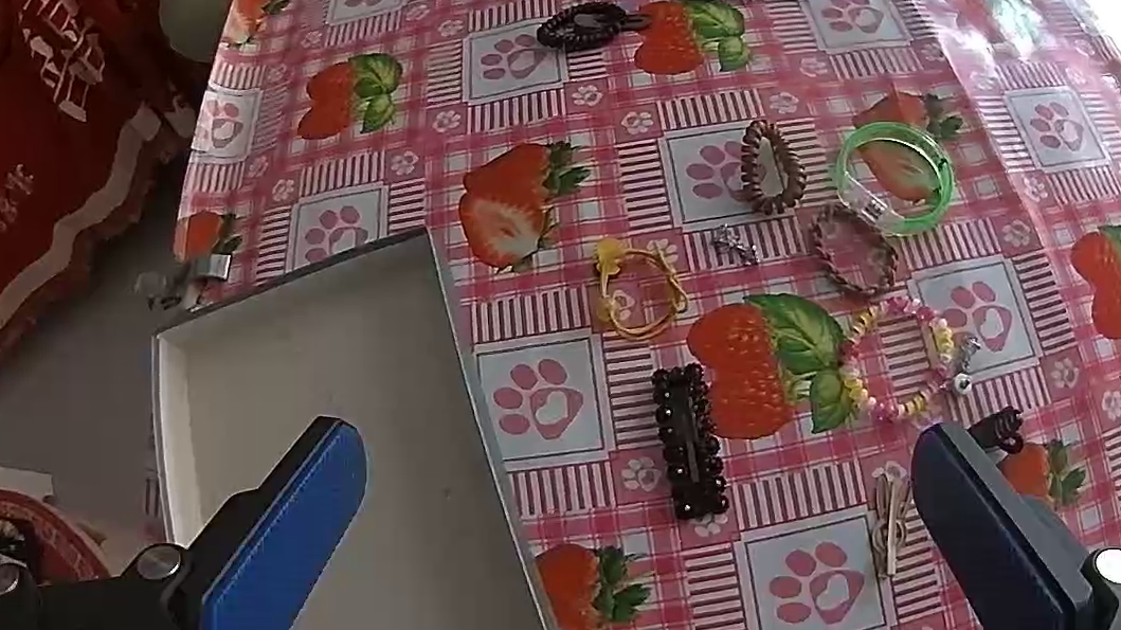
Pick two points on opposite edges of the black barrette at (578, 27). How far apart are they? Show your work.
Actual size ≈ 6.9 cm
Endpoints: (539, 41), (629, 11)
Size in pixels = √((629 − 539)² + (41 − 11)²) = 95 px
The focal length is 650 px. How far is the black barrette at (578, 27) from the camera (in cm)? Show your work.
Depth = focal length × actual size / size in pixels = 650 × 6.9 / 95 = 47.2 cm
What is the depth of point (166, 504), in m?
0.288
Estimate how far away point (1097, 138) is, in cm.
39.7
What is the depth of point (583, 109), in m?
0.430
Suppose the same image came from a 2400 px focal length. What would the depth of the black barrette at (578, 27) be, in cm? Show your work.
Depth = focal length × actual size / size in pixels = 2400 × 6.9 / 95 = 174.3 cm
